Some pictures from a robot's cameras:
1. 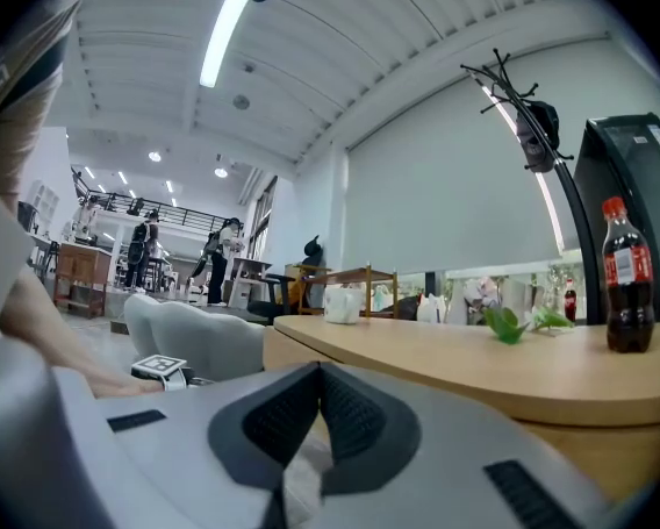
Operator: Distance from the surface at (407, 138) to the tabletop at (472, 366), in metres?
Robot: Looks like 2.09 m.
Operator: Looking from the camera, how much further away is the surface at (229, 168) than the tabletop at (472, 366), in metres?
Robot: About 5.71 m.
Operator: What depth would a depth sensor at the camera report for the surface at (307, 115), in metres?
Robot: The depth is 2.11 m.
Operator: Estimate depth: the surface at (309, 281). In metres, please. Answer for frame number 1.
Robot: Around 1.33 m.
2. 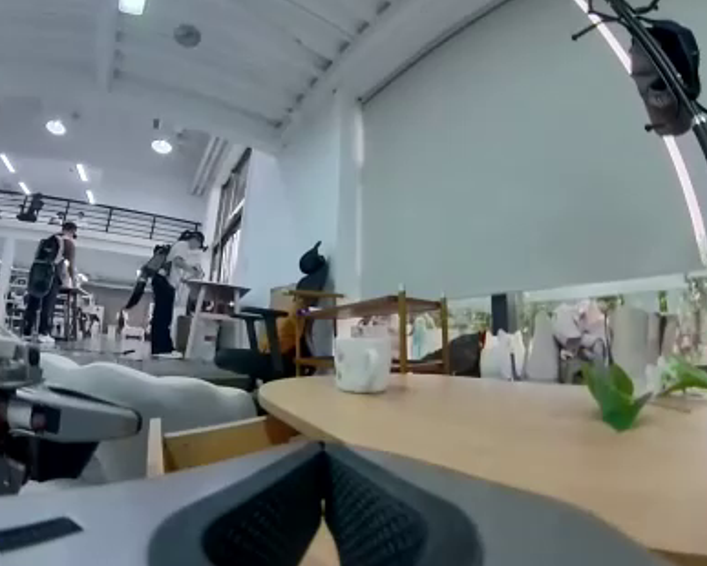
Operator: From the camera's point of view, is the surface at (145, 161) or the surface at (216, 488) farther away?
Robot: The farther one is the surface at (145, 161).
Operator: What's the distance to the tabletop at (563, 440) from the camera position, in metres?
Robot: It's roughly 0.19 m from the lens.
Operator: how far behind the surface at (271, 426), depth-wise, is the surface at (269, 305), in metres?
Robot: The surface at (269, 305) is 2.27 m farther back.
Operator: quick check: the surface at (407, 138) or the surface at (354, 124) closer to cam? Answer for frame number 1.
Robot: The surface at (407, 138) is closer to the camera.
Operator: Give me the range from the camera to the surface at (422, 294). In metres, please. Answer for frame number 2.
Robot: The surface at (422, 294) sits about 1.53 m away.
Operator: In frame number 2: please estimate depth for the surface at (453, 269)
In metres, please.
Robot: Roughly 1.41 m.
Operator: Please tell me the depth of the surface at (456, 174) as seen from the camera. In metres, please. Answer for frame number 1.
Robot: Maybe 1.11 m.
